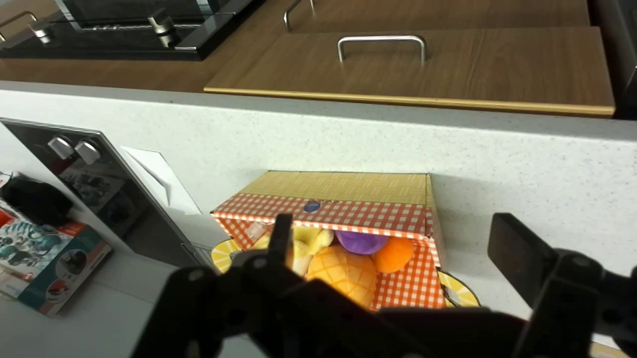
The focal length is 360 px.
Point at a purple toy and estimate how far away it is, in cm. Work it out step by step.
Position in the image: (361, 242)
Edges: (338, 241), (383, 246)
Size in the image = sqrt((383 - 338)^2 + (246 - 241)^2) = 45 px
Actual size ≈ 5.2 cm
Distance = focal length * actual size / size in the image = 360 * 5.2 / 45 = 41.6 cm
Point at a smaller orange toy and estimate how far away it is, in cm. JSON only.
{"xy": [393, 255], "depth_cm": 44.5}
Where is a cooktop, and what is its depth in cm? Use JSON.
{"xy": [109, 184], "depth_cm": 77.3}
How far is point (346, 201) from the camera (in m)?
0.38
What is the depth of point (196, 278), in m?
0.10
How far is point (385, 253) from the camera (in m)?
0.45
